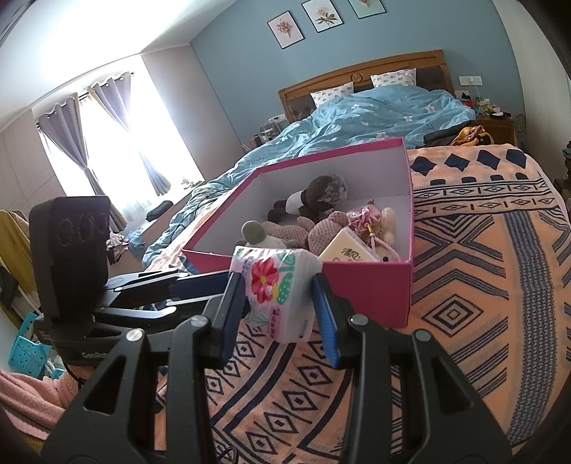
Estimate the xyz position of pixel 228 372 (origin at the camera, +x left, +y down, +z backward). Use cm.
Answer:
(5.9, 18.1, -22.1)

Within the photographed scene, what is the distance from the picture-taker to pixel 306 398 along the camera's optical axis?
0.164 m

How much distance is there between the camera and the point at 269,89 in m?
2.184

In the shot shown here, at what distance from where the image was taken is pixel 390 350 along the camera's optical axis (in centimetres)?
6.1

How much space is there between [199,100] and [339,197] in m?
2.800

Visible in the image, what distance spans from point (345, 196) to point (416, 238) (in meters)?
0.129

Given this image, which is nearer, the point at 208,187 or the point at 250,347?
the point at 250,347

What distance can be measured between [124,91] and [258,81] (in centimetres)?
167.5

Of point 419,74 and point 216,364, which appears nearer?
point 216,364

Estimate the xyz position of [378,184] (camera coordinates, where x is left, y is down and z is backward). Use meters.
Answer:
(-0.170, -0.067, -0.337)

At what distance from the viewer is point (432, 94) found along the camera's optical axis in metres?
1.069

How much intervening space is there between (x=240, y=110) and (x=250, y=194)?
2617 millimetres

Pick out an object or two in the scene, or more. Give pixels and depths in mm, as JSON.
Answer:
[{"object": "cream-coloured packet", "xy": [348, 252], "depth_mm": 210}, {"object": "pink box", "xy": [375, 293], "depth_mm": 157}]

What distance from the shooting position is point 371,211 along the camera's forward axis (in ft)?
0.820

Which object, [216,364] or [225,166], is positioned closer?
[216,364]

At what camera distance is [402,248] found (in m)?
0.250

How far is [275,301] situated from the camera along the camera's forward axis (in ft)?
0.368

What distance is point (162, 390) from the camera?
21.3 centimetres
